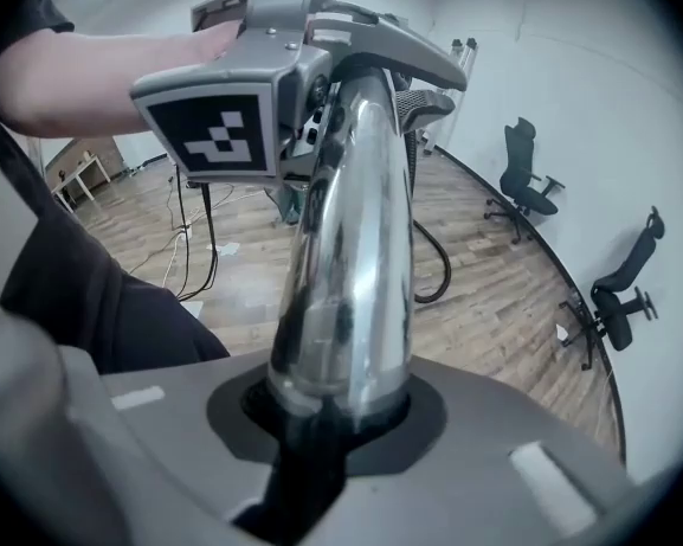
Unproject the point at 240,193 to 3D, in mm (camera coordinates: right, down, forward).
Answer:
(-956, -742, 1450)

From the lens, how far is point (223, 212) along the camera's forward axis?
4.272 ft

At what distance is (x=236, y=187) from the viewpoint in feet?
4.937

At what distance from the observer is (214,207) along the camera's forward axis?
1.331 meters

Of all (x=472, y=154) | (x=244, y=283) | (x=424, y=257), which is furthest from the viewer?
(x=472, y=154)

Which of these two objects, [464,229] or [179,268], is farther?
[464,229]

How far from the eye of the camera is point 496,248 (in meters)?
1.302

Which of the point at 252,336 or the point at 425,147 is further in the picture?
the point at 425,147

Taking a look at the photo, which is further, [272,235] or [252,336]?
[272,235]

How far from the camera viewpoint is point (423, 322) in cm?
93.8

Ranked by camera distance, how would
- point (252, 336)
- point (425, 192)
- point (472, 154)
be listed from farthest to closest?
point (472, 154) > point (425, 192) > point (252, 336)

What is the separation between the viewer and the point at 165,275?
3.094 ft

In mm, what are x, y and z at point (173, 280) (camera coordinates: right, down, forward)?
(-1133, 75, 933)

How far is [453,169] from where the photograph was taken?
2.106 meters

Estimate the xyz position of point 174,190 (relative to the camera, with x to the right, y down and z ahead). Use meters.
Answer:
(-2.016, -0.960, 1.511)

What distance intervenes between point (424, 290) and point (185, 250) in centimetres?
169.7

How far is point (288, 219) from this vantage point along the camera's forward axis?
121.7 centimetres

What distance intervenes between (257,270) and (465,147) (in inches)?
123.19

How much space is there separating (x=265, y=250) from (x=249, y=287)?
0.280 meters

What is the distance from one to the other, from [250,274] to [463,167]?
10.220 feet

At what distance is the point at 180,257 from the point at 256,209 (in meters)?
0.712

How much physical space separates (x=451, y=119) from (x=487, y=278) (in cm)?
259.1

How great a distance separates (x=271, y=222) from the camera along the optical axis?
1.266 meters
